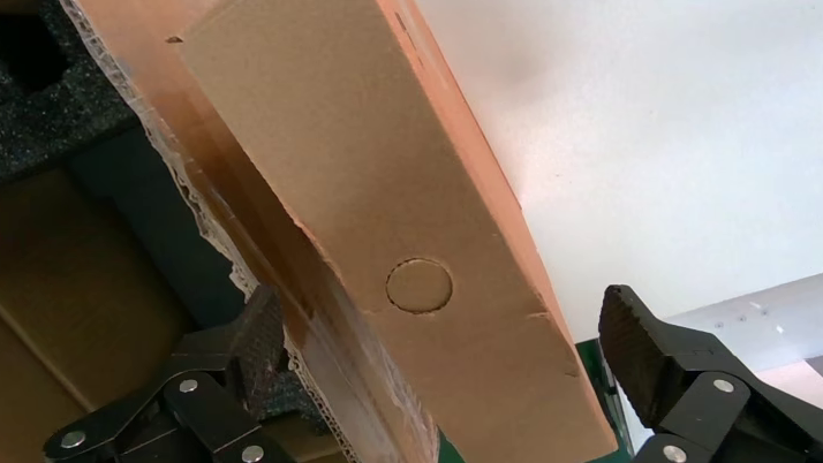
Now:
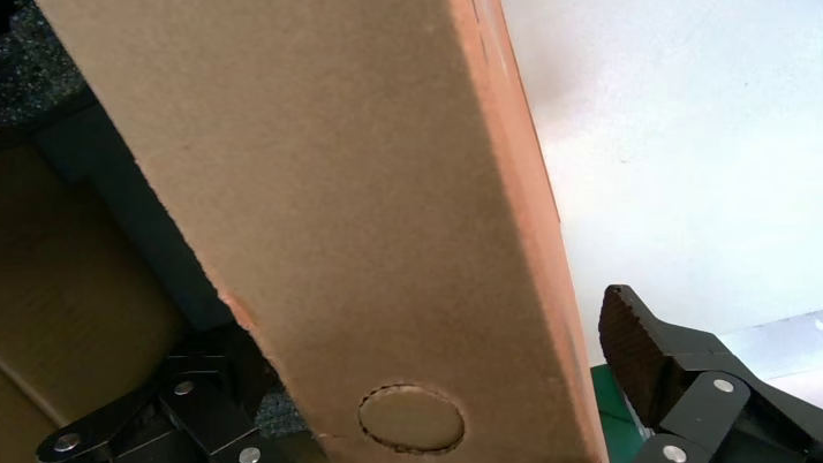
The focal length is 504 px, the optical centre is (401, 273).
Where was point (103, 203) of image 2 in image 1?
[122, 217]
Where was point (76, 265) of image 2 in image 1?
[99, 271]
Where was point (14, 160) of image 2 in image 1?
[50, 181]
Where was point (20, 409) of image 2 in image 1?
[52, 392]
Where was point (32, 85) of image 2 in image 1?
[76, 121]
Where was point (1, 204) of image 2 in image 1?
[39, 218]
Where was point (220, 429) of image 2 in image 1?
on the gripper
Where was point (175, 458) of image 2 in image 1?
on the gripper
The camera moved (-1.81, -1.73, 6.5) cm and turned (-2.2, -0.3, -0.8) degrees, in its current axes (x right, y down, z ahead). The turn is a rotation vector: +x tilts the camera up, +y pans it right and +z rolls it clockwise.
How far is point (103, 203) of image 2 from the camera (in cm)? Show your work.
Same point in image 1: (122, 217)
Lens distortion: small
With the camera's turn undone = (122, 217) rotated by (2.2, 0.3, 0.8) degrees = (125, 194)
Parallax in x = 125 − 103 = 22 px
Pixels from centre = 125 − 401 = -276 px
Depth = (focal length × move right − pixels from centre × move ahead) ÷ parallax = (504 × (-1.81) − (-276) × 6.5) ÷ 22 = (-912.24 − (-1794)) ÷ 22 = 881.76 ÷ 22 = 40.1 cm
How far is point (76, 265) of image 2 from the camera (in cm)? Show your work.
Same point in image 1: (99, 271)
Lens distortion: small
With the camera's turn undone = (99, 271) rotated by (2.2, 0.3, 0.8) degrees = (102, 247)
Parallax in x = 102 − 76 = 26 px
Pixels from centre = 102 − 401 = -299 px
Depth = (focal length × move right − pixels from centre × move ahead) ÷ parallax = (504 × (-1.81) − (-299) × 6.5) ÷ 26 = (-912.24 − (-1943.5)) ÷ 26 = 1031.26 ÷ 26 = 39.7 cm
